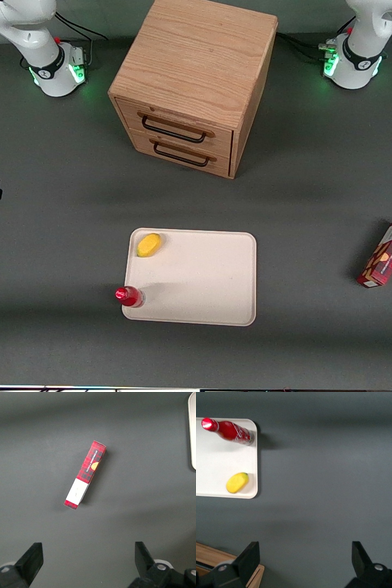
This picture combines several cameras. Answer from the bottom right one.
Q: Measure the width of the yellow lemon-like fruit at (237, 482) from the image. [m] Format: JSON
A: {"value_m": 0.050}
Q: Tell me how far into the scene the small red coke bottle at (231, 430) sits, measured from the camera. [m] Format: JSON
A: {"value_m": 0.406}
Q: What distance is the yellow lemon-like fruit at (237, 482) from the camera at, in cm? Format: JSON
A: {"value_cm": 51.1}
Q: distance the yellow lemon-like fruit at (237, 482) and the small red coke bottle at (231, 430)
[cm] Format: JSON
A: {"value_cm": 17.0}
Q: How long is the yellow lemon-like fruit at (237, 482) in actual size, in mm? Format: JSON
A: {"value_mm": 84}
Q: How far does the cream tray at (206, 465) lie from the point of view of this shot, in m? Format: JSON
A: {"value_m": 0.554}
